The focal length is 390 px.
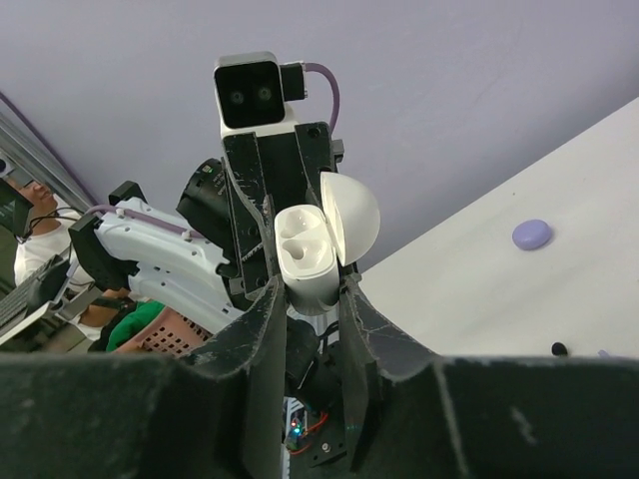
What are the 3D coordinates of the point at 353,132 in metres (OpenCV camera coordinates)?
(0.062, -0.196, 0.702)

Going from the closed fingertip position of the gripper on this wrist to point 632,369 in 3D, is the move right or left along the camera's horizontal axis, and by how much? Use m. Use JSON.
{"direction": "right", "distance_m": 0.029}

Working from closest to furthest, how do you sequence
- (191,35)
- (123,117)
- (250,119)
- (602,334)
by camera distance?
(250,119), (602,334), (191,35), (123,117)

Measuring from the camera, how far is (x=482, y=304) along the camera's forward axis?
525 millimetres

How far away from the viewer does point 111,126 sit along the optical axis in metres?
0.690

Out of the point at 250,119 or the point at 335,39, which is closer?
the point at 250,119

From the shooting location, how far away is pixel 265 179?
237 mm

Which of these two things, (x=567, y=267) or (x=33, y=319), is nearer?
(x=567, y=267)

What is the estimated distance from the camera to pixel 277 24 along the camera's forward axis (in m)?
0.619

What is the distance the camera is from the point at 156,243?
415 millimetres

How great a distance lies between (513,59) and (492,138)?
0.437 ft

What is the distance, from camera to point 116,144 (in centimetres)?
70.5

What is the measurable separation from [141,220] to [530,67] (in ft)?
2.174

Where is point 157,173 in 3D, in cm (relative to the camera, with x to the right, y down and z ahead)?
(-30.5, -12.8, 73.1)

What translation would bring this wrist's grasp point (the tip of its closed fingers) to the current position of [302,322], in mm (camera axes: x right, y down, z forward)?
(-22, 96, 386)

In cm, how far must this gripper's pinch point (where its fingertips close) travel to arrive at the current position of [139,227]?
34.4

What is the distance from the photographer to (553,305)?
0.454 meters

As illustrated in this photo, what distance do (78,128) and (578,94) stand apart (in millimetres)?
891

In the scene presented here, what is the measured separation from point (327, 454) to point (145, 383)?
0.523 m

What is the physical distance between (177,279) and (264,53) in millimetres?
326

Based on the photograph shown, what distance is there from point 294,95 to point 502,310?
391mm

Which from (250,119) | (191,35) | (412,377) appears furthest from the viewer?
(191,35)

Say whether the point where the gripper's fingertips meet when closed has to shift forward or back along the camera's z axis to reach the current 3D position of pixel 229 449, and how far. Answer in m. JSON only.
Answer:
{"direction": "back", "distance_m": 0.101}

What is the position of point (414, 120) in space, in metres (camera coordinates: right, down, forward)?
(0.171, -0.216, 0.695)

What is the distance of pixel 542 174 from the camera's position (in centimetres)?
64.7

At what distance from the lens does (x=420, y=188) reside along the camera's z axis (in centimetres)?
75.6

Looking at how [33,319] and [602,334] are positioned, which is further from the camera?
[33,319]
